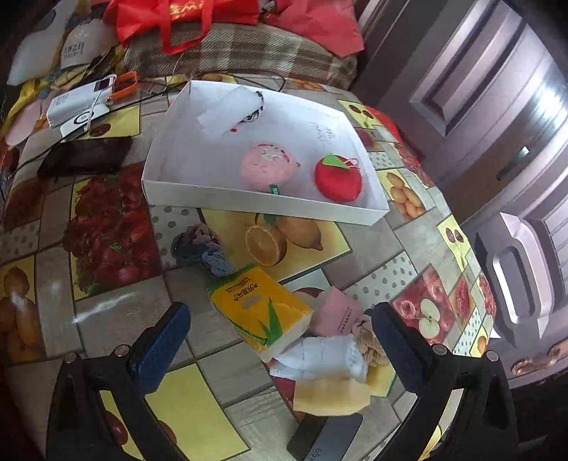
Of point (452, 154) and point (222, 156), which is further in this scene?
point (452, 154)

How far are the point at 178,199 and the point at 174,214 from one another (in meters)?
0.019

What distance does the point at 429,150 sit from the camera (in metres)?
0.635

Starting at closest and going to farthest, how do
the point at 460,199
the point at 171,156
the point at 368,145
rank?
the point at 171,156 → the point at 368,145 → the point at 460,199

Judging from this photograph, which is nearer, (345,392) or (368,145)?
(345,392)

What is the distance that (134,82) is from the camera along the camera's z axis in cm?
27.5

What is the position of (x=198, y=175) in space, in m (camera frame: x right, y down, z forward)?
(-0.100, -0.077, 0.242)

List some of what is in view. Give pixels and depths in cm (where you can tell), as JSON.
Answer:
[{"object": "yellow sponge", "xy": [330, 397], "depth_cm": 12.3}, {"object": "black phone", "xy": [85, 156]}, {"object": "white tray", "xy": [249, 202], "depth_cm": 22.0}, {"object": "power bank", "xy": [76, 103]}, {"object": "red plush apple", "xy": [339, 177], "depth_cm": 25.5}, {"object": "pink plush ball", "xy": [268, 165], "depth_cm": 22.8}]

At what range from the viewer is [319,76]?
1.808 feet

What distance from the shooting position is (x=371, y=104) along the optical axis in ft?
2.489

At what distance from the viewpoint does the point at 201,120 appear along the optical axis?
27.4cm

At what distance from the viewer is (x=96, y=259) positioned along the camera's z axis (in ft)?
0.521

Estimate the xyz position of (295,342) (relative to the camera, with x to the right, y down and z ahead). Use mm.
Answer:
(11, 83, 164)

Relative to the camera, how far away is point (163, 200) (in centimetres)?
20.0

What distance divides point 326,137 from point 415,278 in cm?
29.2

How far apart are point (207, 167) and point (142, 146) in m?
0.110

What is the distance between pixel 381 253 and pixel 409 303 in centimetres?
8.5

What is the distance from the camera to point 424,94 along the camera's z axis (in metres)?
0.560
